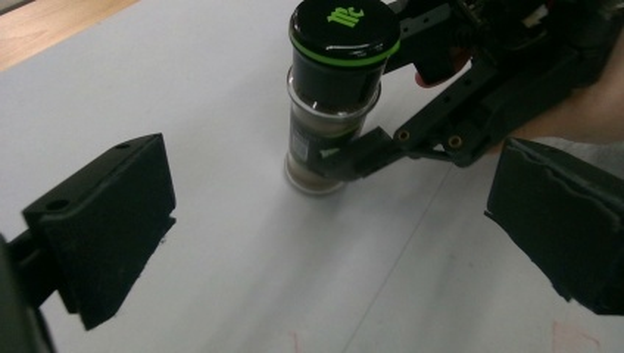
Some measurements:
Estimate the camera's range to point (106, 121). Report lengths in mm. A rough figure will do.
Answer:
Point (106, 121) appears at a camera distance of 213 millimetres.
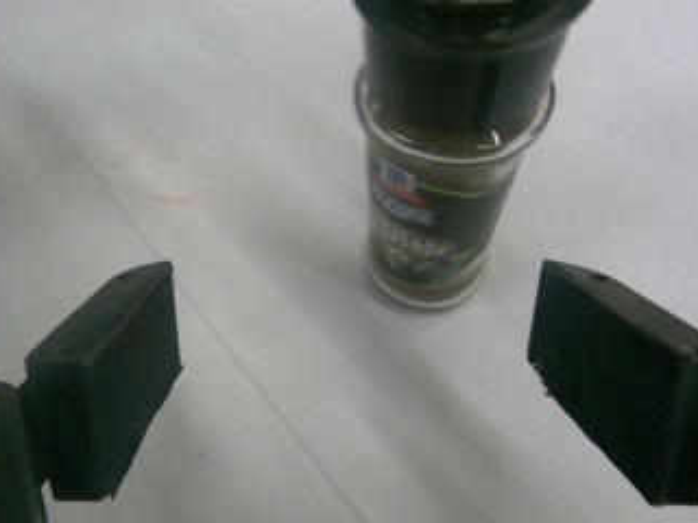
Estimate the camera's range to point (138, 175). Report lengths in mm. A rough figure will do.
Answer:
Point (138, 175) appears at a camera distance of 199 millimetres.
